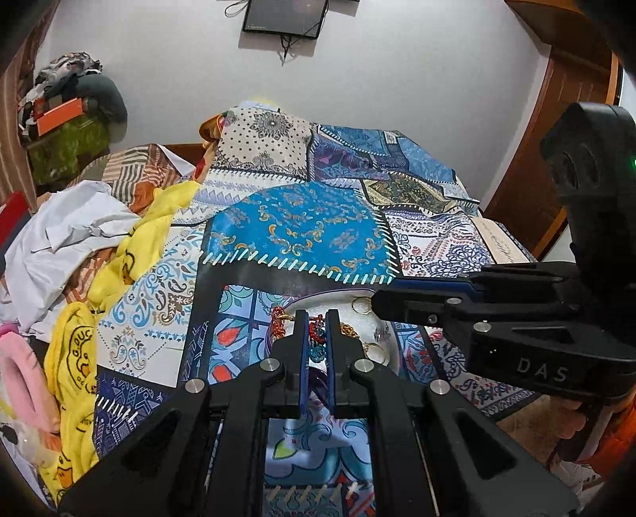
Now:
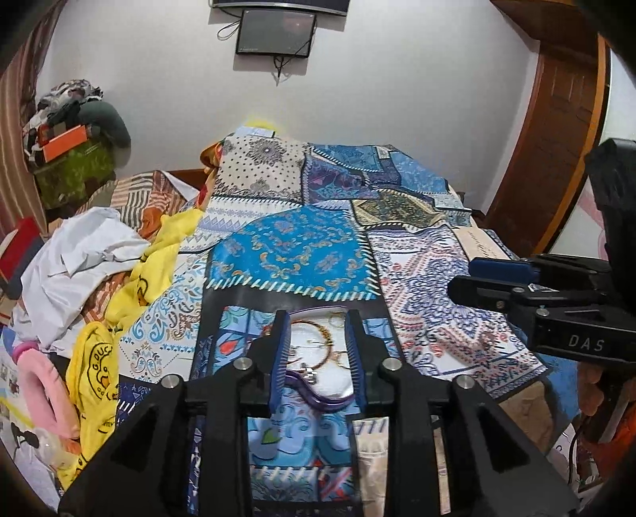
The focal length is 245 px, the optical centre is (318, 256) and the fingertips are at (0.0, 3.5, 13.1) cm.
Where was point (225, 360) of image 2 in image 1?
[225, 353]
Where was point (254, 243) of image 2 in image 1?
[261, 213]
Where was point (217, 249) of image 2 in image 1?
[217, 219]
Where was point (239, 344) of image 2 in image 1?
[242, 332]
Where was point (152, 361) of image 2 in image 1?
[134, 350]
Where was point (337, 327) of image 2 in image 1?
[361, 314]
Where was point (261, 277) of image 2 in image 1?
[269, 252]
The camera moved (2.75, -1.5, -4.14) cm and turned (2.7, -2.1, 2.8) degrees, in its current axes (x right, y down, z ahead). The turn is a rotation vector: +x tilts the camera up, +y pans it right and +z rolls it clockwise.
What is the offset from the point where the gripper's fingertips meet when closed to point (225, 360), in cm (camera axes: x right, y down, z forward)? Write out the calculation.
In image 1: (225, 353)
Lens distortion: too large to triangulate
Depth ≈ 20.9 cm
Right of the camera ≈ -9.0 cm
Down from the camera ≈ 10.1 cm
From the fingertips = (right, down, depth) - fingertips = (-9.0, 10.1, 20.9) - (0.0, 3.5, 13.1) = (-9.0, 6.6, 7.8) cm
If I closed now, would that point be between the fingertips? no
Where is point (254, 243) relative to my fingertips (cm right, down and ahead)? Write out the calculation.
In image 1: (261, 213)
Lens distortion: small
Corrected for the turn = (261, 213) rotated by (-2.7, 2.1, -2.8) degrees = (269, 228)
Shift in x = 269 - 254 = 15 px
Pixels from centre = 269 - 318 = -49 px
Depth = (focal length * move right - pixels from centre * move ahead) / shift = (245 * 2.75 - (-49) * (-4.14)) / 15 = (673.75 - 202.86) / 15 = 470.89 / 15 = 31.4 cm
Right of the camera ≈ -8.4 cm
Down from the camera ≈ -1.7 cm
From the fingertips = (right, down, depth) - fingertips = (-8.4, -1.7, 31.4) - (0.0, 3.5, 13.1) = (-8.4, -5.2, 18.3) cm
If I closed now, would that point be between the fingertips? no
